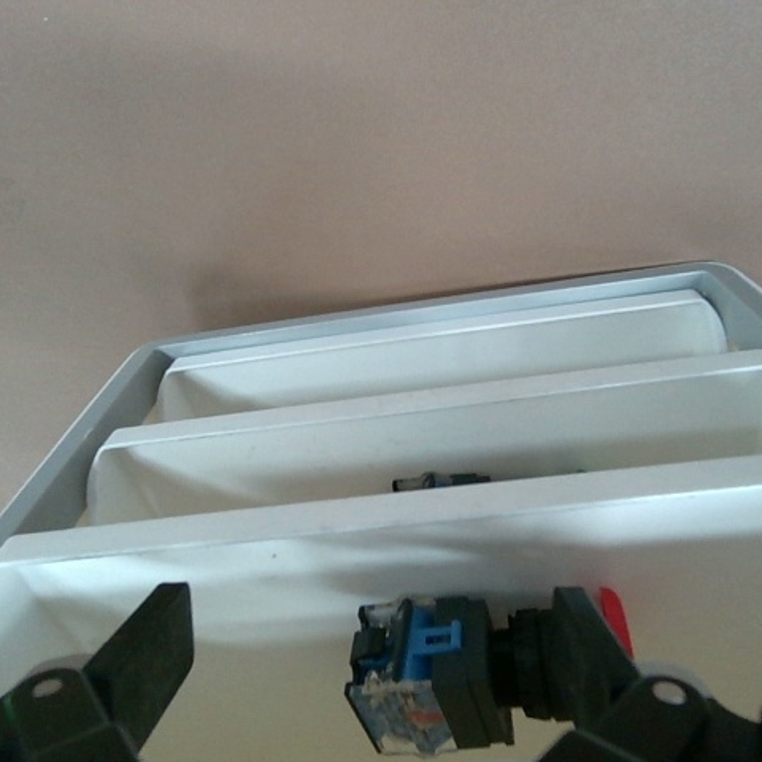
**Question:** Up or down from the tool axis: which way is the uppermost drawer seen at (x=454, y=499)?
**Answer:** up

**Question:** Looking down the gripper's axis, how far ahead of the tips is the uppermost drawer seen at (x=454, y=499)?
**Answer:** 7 mm

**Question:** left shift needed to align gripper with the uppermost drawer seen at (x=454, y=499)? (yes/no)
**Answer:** no

